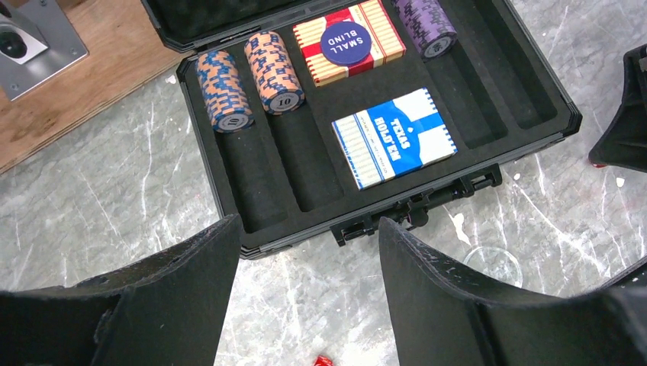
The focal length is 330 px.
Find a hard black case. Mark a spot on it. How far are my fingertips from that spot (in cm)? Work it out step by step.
Where the fingertips would meet: pixel (309, 223), depth ≈ 14.9 cm
Hard black case: pixel (281, 182), depth ≈ 29.0 cm
Ahead = object depth − fingertip depth = 29.0 − 14.9 = 14.1 cm
Right of the fingertips ≈ -3.0 cm
Down from the fingertips ≈ -2.0 cm
Straight-line distance = √(ahead² + right² + down²) = √(14.1² + (-3.0)² + (-2.0)²) = 14.6 cm
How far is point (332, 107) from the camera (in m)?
0.303
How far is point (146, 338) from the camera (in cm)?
6.9
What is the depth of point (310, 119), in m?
0.322
